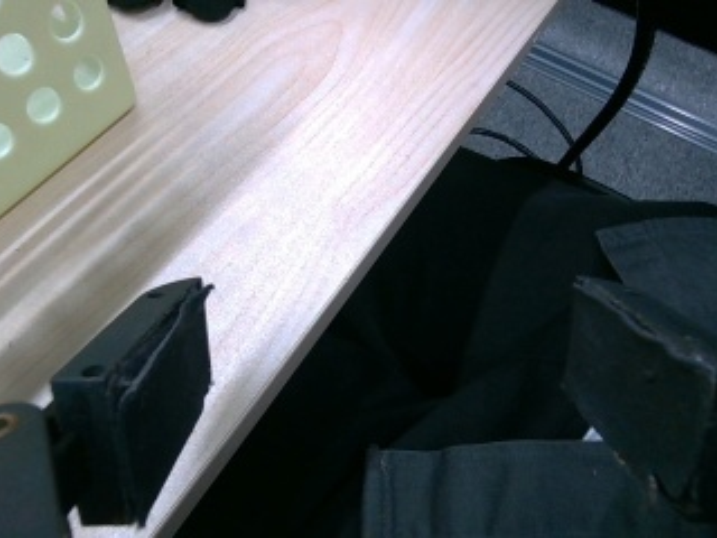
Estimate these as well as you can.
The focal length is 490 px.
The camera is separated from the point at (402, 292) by 0.28 metres.
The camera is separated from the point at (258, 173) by 0.15 metres.
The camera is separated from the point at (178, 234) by 0.13 metres.
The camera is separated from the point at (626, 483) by 0.19 metres.
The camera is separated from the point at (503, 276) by 0.27 metres.
